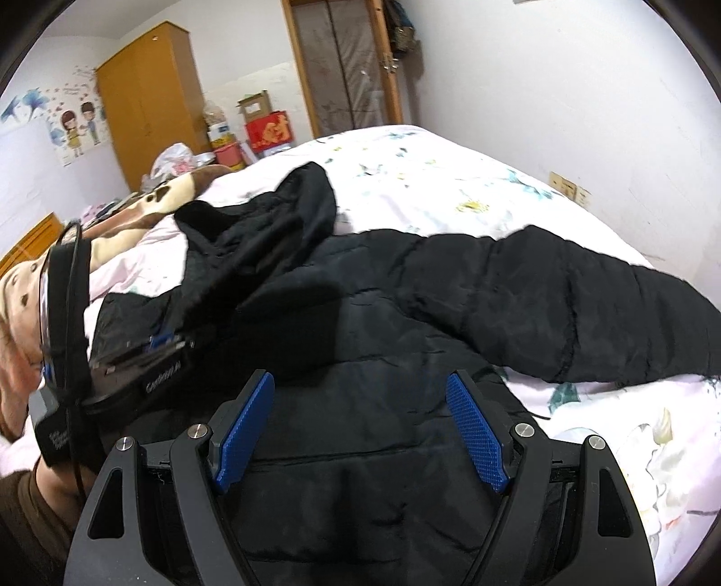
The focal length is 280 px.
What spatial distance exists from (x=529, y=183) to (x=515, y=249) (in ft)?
0.743

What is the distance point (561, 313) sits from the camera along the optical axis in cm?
18.3

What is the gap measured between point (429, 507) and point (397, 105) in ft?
7.235

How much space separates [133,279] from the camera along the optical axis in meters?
0.517

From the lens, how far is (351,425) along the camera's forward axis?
179 millimetres

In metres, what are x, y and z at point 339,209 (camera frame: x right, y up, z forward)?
(-0.033, 0.166, 0.477)

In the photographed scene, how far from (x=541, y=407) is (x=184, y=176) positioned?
1.207m

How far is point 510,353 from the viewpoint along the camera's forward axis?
19.0 centimetres

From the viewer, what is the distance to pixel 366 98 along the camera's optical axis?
7.664ft

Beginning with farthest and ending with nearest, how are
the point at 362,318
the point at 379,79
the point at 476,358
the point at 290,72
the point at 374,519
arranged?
the point at 379,79
the point at 290,72
the point at 362,318
the point at 476,358
the point at 374,519

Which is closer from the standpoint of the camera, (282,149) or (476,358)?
(476,358)

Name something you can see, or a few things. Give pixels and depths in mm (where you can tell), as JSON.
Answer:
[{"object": "jacket", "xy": [383, 451], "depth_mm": 160}, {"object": "wooden wardrobe", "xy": [144, 113]}, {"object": "door", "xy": [347, 63]}, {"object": "bed", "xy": [451, 171], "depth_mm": 456}]

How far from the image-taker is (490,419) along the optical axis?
0.079 metres

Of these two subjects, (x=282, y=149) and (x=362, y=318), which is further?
(x=282, y=149)

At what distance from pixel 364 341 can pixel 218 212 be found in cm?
36.2

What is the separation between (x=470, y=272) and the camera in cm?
24.8

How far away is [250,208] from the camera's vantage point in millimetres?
464

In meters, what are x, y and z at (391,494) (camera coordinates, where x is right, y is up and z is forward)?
(0.020, -0.116, 0.136)
